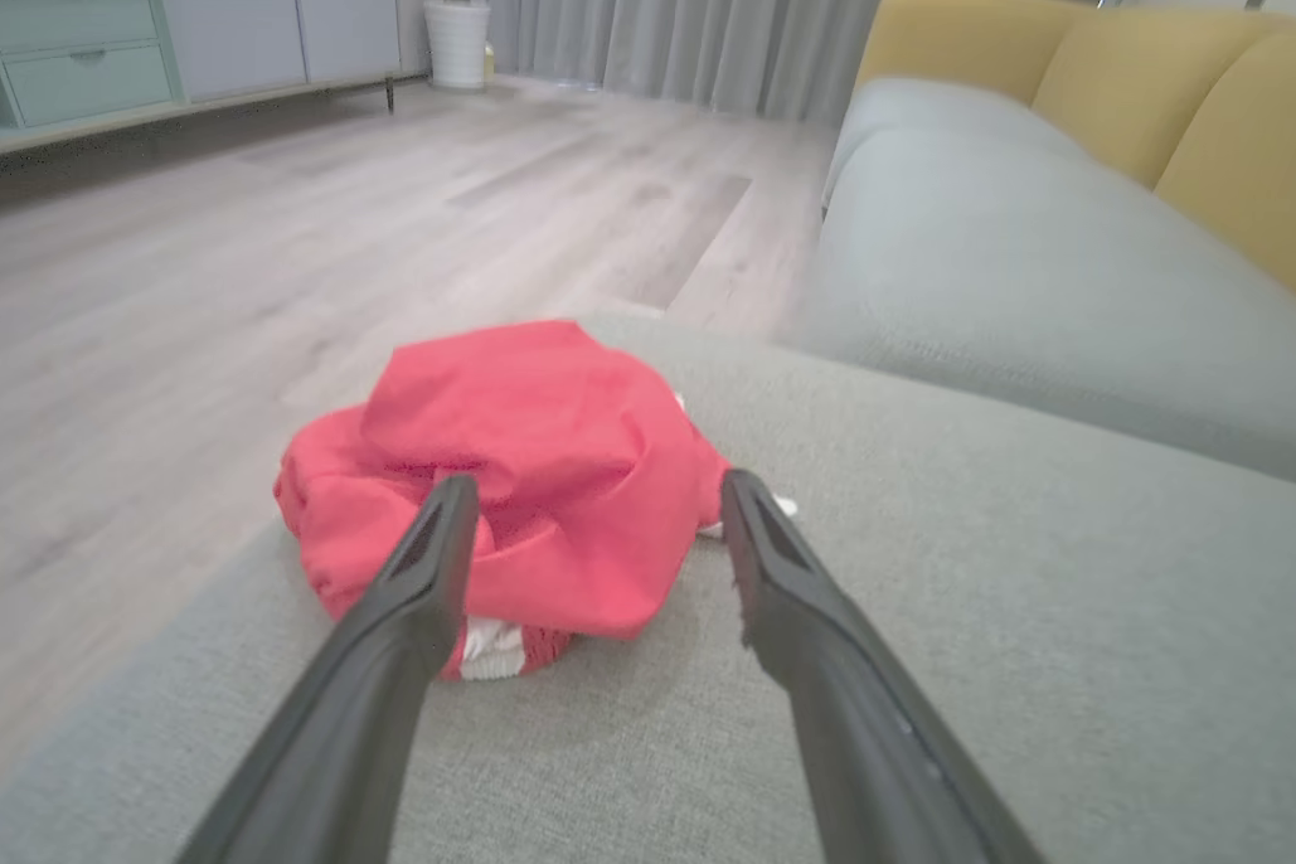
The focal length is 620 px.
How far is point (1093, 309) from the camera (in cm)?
54.2
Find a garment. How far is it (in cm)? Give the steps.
Position in the image: (513, 406)
Endpoints: (388, 365), (612, 636)
Apparent span = √((612 - 388)² + (636 - 365)²) = 352 px
Real span ≈ 12.4 cm
Depth = focal length × real span / apparent span = 620 × 12.4 / 352 = 21.8 cm
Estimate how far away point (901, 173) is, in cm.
93.7
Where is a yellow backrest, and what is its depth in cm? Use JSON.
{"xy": [1140, 62], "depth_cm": 138.4}
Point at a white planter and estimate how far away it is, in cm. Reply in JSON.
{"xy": [457, 18], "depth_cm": 282.7}
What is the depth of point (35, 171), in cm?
162.1
